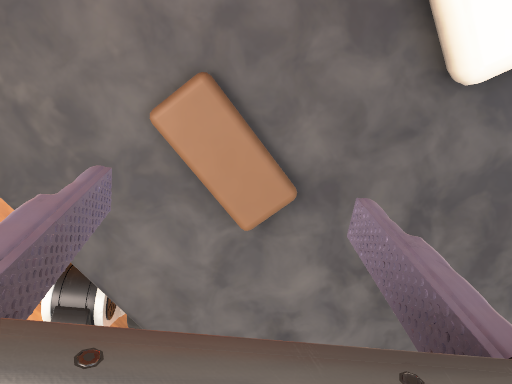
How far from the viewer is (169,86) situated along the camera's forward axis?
0.304 meters

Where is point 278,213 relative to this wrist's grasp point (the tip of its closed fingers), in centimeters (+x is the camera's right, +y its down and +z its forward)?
(3.1, 1.3, 13.9)

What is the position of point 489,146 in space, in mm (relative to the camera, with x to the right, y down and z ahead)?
(203, -40, 337)

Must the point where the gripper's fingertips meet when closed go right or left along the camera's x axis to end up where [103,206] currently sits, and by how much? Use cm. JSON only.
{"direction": "left", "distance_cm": 6.3}

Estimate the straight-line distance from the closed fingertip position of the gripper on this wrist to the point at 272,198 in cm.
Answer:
11.9

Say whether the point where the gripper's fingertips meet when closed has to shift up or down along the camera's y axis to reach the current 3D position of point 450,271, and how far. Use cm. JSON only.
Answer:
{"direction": "down", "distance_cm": 2.3}

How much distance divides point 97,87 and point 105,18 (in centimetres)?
5.1

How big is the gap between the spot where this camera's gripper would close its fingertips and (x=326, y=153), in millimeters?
147

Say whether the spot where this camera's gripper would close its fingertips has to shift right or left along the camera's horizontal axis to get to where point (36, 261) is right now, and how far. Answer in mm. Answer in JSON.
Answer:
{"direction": "left", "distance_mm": 58}

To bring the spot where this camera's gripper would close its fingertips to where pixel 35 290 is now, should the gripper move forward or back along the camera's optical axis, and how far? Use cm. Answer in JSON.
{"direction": "back", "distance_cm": 8.3}

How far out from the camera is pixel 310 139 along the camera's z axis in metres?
0.325

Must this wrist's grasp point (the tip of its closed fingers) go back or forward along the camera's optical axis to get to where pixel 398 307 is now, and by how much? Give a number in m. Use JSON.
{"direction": "back", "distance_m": 0.058}

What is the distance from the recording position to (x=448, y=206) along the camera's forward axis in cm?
35.5

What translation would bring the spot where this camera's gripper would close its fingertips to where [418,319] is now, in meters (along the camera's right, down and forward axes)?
(0.068, 0.039, -0.072)

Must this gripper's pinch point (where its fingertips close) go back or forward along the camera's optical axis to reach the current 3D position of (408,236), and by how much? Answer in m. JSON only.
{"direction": "back", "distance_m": 0.041}

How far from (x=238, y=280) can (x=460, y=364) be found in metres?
0.300

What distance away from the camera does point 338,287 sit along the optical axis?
378 millimetres

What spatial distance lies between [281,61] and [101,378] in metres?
0.278

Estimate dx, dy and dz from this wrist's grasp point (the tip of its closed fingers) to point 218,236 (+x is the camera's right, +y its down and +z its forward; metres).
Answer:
(-0.023, 0.034, 0.144)

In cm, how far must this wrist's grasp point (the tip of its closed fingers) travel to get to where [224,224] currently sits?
14.3
